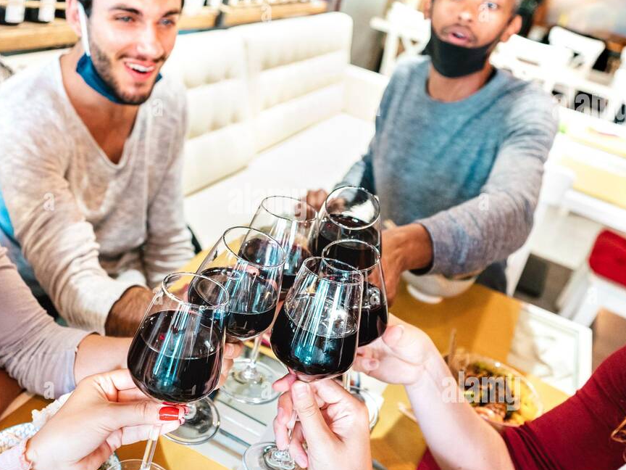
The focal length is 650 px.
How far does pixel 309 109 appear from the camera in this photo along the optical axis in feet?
12.1

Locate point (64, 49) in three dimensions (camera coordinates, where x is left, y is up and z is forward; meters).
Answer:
(0.84, 0.63, 2.15)

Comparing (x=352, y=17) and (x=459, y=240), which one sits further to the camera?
(x=352, y=17)

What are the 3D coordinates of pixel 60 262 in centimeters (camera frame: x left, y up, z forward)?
(55, -6, 137)

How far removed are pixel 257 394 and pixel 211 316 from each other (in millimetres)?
399

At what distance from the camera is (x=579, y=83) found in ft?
20.3

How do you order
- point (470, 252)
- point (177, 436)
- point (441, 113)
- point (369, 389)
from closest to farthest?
point (177, 436) < point (369, 389) < point (470, 252) < point (441, 113)

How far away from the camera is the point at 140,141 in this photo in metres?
1.76

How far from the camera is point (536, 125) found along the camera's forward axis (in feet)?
5.84

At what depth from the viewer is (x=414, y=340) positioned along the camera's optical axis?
3.50ft

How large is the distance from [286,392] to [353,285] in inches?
7.0

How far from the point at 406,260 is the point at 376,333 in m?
0.42

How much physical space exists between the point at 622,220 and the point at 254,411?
7.55ft

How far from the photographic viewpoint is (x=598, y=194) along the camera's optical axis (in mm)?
2976

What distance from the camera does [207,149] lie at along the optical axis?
269cm

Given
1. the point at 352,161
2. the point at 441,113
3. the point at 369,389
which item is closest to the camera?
the point at 369,389

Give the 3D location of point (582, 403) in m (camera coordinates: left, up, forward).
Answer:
(-0.47, -0.30, 1.17)

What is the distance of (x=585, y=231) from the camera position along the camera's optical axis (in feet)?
15.4

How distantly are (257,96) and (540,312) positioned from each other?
188cm

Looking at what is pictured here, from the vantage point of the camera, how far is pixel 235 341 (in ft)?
3.36

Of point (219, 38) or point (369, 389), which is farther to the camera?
point (219, 38)

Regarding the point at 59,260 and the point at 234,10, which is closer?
the point at 59,260

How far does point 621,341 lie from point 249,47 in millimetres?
2286
